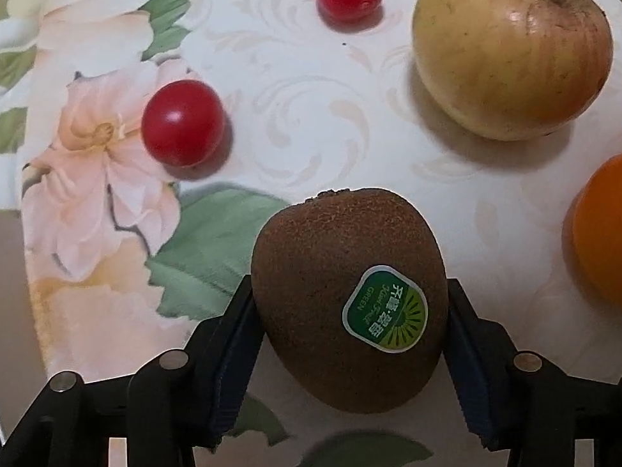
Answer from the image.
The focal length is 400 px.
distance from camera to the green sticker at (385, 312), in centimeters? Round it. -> About 8 centimeters
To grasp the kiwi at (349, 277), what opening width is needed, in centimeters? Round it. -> About 5 centimeters
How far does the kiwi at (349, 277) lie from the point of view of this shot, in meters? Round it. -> About 0.09 meters
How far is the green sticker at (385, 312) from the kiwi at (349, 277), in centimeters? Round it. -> About 1 centimeter
